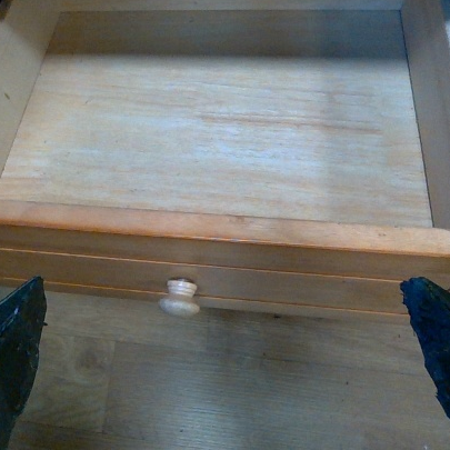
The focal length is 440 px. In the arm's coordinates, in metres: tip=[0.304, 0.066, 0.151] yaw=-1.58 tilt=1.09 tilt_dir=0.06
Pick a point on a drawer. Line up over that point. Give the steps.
Drawer: pixel (160, 227)
Where the gripper would land: (243, 431)
Offset right in the picture ≈ -0.031 m
Offset up in the picture ≈ 0.062 m
Picture right, in the arm's axes = (cos(yaw), sin(yaw)) = (cos(-1.58), sin(-1.58)) = (-0.009, -1.000)
Picture up, in the arm's axes = (-sin(yaw), cos(yaw)) = (1.000, -0.009)
Move = offset right × picture right + offset up × picture up = -0.031 × (-0.009, -1.000) + 0.062 × (1.000, -0.009) = (0.062, 0.030) m
New position = tip + move = (0.304, 0.066) + (0.062, 0.030) = (0.366, 0.096) m
Distance to move = √(0.062² + 0.030²) = 0.069 m
Lined up already (within 0.02 m)? 0.069 ≥ 0.02, so no
